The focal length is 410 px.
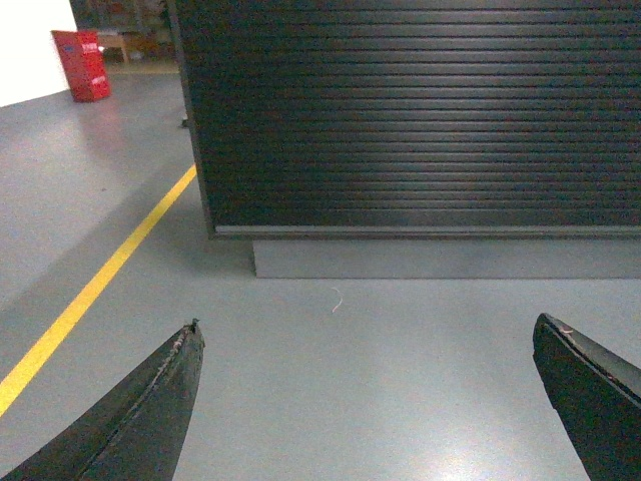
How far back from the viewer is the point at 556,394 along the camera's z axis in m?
0.090

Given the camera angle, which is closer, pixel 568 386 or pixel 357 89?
pixel 568 386

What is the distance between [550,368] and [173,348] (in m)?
0.085

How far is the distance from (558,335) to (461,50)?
0.792 metres

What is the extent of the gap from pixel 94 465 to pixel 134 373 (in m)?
0.021

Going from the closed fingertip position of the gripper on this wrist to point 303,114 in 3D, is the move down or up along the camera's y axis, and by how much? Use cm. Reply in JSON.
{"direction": "up", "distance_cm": 30.1}

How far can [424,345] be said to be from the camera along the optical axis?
874mm

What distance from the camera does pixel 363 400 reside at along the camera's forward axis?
0.757m

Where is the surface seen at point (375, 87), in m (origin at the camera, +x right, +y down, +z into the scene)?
(0.090, -0.319, 0.786)

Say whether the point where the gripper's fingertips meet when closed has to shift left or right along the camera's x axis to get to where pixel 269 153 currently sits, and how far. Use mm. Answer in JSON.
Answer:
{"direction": "left", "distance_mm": 134}

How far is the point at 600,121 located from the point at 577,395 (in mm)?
918

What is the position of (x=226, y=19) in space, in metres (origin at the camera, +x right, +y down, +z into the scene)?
(-0.187, -0.425, 0.735)

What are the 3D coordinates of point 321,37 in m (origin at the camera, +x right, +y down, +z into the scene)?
(-0.015, -0.392, 0.737)

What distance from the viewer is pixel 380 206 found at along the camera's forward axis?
920mm

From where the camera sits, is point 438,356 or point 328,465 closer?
point 328,465

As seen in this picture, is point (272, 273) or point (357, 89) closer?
point (357, 89)

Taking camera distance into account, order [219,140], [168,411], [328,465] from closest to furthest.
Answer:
1. [168,411]
2. [328,465]
3. [219,140]

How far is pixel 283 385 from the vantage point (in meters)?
0.788

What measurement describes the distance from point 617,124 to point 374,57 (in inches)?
20.02

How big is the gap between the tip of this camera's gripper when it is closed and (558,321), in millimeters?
45

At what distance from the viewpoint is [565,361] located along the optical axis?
86mm

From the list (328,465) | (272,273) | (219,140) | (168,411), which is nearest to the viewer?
(168,411)

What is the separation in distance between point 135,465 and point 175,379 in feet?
0.056

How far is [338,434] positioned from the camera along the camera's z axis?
699 mm

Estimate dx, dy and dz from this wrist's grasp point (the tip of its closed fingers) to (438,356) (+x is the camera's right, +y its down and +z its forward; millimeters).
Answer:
(220, 199, 746)

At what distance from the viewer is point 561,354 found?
0.286ft

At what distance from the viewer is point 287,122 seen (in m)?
0.829
